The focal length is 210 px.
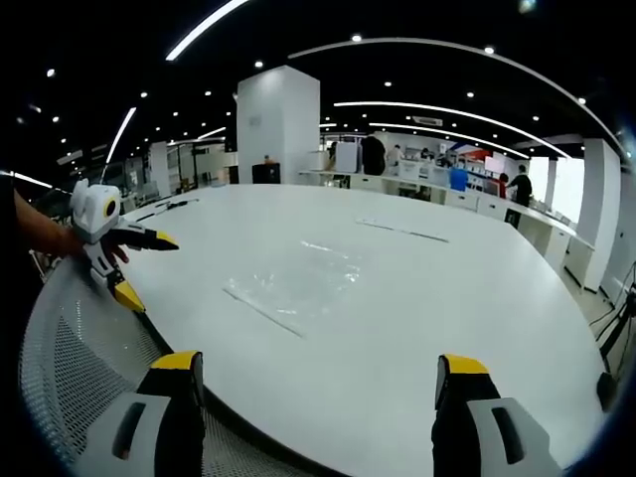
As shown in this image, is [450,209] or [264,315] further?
[450,209]

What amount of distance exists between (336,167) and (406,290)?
2285 millimetres

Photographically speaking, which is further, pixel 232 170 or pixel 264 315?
pixel 232 170

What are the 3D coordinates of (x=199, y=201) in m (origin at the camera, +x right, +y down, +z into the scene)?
(-0.680, -0.293, 1.026)

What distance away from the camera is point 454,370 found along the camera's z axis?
0.233 feet

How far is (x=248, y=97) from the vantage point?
2.189m

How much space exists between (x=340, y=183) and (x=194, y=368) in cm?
274.9

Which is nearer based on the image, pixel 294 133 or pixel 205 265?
pixel 205 265

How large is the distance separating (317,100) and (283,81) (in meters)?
0.754

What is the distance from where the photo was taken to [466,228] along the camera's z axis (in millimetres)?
663

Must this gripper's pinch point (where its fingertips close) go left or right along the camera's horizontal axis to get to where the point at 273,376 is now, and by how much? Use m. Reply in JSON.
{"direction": "left", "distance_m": 0.057}

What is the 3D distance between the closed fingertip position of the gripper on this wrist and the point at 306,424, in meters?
0.097

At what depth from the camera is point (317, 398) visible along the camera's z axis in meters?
0.162

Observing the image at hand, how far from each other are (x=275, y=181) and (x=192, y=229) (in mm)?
2052

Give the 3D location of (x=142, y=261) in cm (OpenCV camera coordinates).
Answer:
(-44.0, 2.3, 38.5)

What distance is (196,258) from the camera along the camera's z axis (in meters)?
0.410

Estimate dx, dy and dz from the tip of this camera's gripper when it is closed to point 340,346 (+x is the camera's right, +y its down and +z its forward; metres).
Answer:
(0.013, 0.052, 0.096)

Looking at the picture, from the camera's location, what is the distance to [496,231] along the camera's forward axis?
672 millimetres

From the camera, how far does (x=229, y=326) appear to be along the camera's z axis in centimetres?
24.3

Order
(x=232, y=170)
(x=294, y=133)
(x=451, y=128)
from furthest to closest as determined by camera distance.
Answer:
1. (x=451, y=128)
2. (x=232, y=170)
3. (x=294, y=133)

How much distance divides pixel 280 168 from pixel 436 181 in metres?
1.954

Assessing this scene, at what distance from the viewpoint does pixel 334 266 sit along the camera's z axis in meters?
0.393

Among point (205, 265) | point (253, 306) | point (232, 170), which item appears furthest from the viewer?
point (232, 170)

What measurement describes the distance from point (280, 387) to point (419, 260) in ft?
1.222

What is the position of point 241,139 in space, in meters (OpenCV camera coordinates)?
(-1.085, -1.592, 2.498)

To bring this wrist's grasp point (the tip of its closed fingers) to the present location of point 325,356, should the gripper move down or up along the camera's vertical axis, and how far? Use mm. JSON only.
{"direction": "down", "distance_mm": 58}

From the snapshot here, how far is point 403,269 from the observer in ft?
1.255
